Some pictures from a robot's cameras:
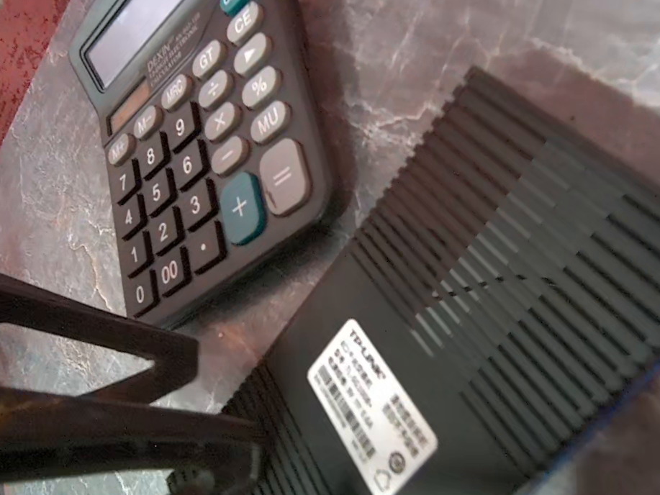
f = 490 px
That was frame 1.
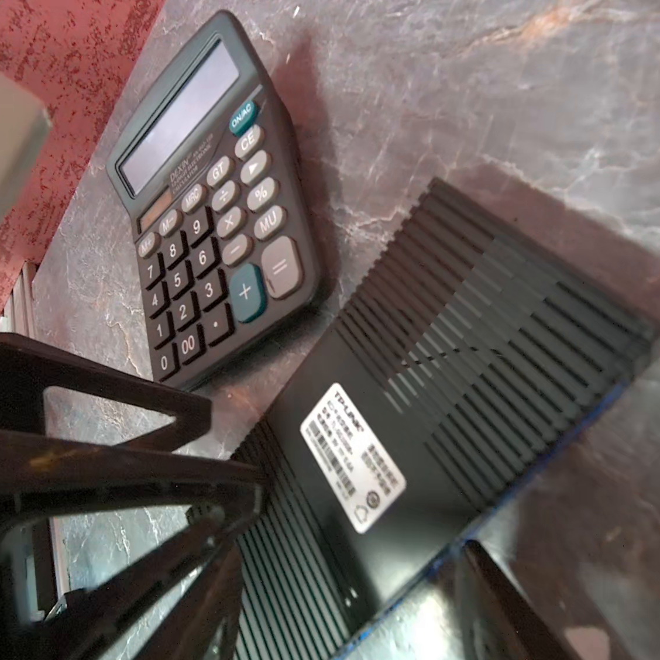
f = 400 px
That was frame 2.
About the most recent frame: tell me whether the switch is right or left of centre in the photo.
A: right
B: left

A: right

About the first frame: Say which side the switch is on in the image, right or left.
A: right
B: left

A: right

